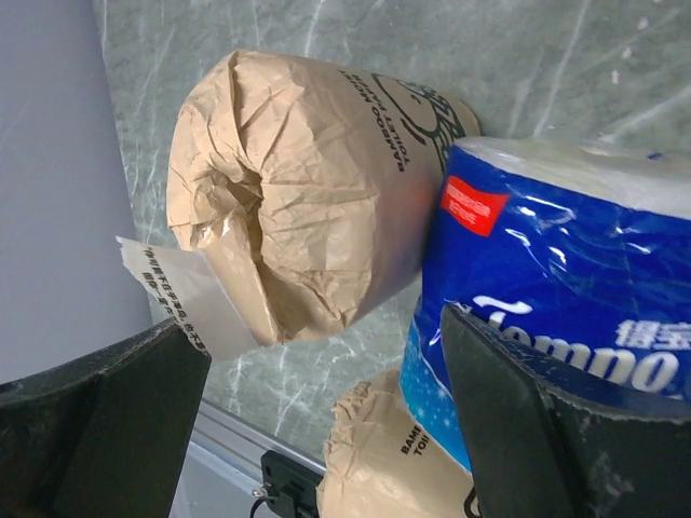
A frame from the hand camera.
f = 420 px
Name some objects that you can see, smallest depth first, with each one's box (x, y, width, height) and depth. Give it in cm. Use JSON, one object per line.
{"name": "blue plastic package", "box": [401, 137, 290, 332], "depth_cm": 10.6}
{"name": "brown paper wrapped roll", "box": [167, 51, 312, 292], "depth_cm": 12.2}
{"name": "brown paper wrapped roll", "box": [317, 370, 162, 148], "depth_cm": 19.5}

